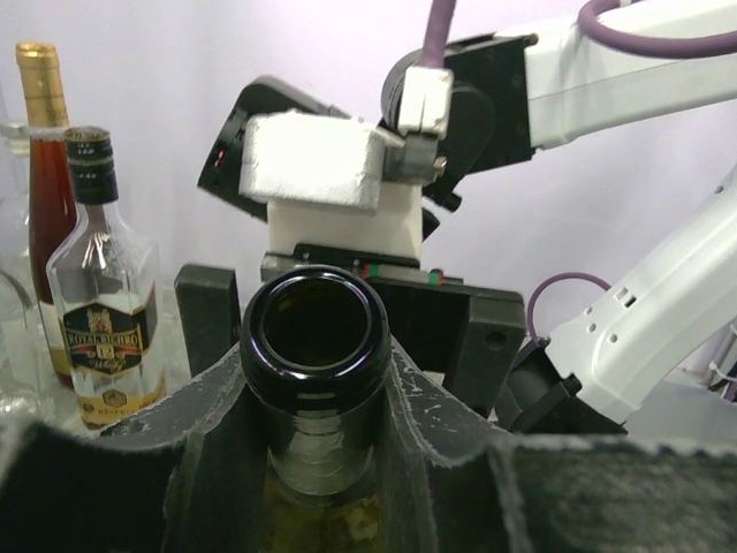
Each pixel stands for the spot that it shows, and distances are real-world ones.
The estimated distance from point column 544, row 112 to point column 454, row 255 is 412mm.
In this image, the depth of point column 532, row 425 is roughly 342mm.
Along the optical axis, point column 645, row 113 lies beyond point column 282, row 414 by 172mm.
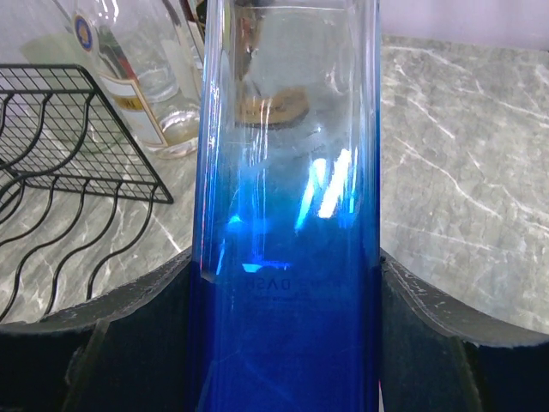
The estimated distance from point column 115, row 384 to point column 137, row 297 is 24mm.
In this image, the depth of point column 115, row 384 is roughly 69mm.
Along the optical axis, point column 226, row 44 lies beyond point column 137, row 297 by 36mm.
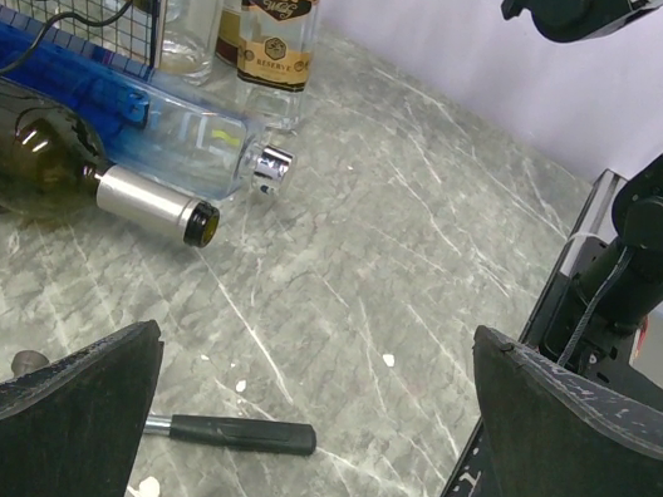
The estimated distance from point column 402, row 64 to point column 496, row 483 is 612mm.
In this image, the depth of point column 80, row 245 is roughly 365mm.
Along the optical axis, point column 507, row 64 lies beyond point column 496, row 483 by 381mm.
